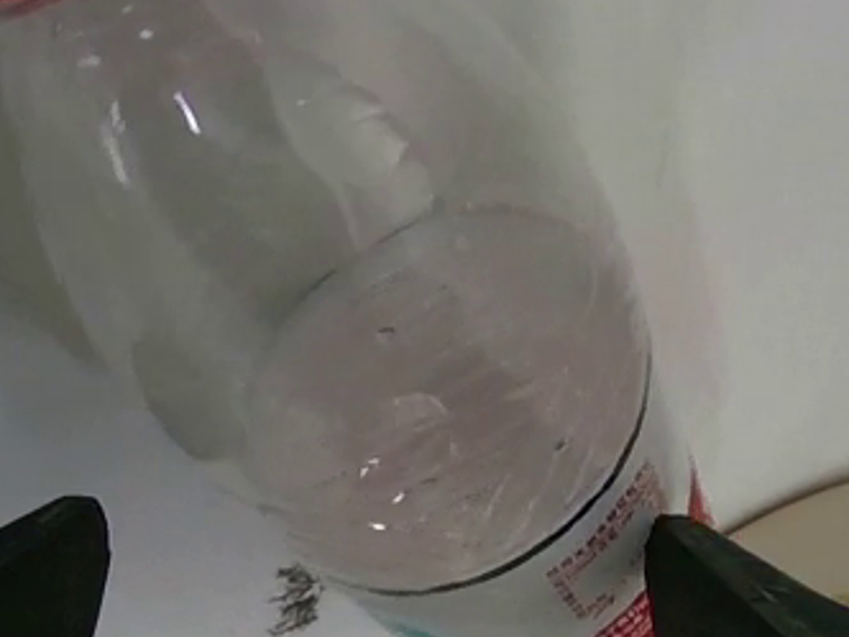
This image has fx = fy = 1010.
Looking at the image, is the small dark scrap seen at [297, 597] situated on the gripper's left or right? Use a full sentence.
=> The small dark scrap seen at [297, 597] is positioned to the gripper's left.
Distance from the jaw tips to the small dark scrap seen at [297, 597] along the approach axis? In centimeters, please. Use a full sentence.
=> The approach depth from the fingertips to the small dark scrap seen at [297, 597] is about 3.2cm.
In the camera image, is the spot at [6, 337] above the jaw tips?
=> Yes.
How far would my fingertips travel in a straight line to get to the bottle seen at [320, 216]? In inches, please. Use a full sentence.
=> The gap from the gripper tips to the bottle seen at [320, 216] is around 2.4in.
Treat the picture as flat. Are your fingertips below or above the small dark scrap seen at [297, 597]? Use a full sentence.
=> The fingertips appear above the small dark scrap seen at [297, 597] in the picture.
